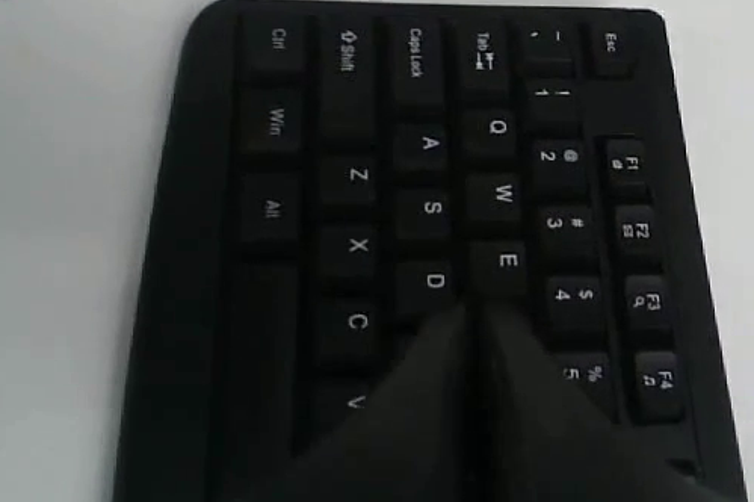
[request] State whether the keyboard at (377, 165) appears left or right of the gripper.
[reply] left
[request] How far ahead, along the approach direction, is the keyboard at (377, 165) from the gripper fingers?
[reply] approximately 85 millimeters
